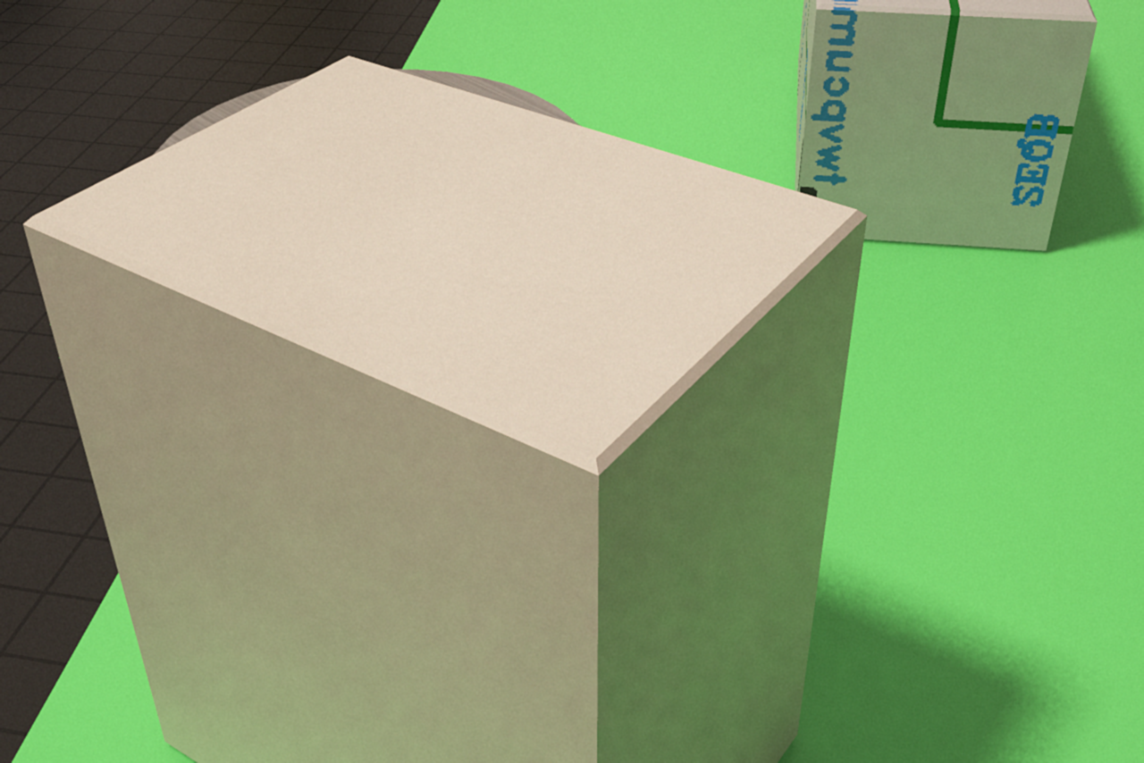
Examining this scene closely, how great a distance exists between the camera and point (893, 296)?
0.897 feet

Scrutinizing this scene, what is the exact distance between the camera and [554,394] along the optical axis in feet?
0.38

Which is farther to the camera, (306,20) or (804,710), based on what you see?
(306,20)

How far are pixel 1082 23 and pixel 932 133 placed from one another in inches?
1.31

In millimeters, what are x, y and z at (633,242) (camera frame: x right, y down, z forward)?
(6, -13, 135)

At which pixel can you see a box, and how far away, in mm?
(941, 114), 271 mm

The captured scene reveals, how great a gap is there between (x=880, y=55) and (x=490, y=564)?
17.5cm

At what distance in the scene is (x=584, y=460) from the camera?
0.11 metres

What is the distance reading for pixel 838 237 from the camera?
13.6 cm

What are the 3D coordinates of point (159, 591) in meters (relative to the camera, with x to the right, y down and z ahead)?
(-0.048, 0.024, 0.164)

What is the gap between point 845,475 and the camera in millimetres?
230

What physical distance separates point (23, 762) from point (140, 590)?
0.04 meters

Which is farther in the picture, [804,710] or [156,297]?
[804,710]

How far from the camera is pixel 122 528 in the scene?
16.1 centimetres

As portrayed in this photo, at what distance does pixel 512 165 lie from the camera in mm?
147

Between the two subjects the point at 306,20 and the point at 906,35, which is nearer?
the point at 906,35

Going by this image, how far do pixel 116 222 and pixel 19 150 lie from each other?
21.4cm

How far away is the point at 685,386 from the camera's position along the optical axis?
11.7cm
